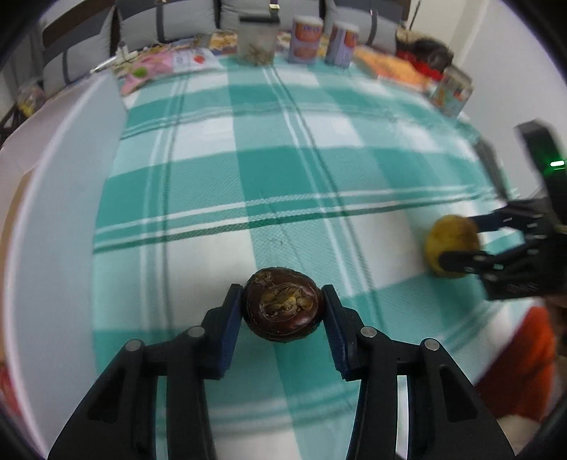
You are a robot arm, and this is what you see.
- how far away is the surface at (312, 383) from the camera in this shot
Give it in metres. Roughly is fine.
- 0.14 metres
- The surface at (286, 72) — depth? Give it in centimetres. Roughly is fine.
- 35 centimetres
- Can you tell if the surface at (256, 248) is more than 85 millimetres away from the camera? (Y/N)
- Y
